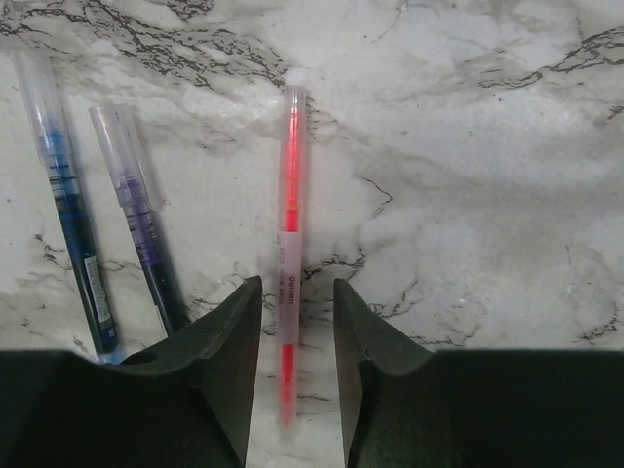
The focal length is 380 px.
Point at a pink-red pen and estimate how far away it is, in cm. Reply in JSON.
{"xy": [293, 145], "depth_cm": 14.8}
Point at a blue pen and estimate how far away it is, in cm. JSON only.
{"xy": [35, 77], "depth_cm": 15.4}
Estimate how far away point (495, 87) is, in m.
0.136
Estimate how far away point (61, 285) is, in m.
0.178
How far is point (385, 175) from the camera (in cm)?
14.8
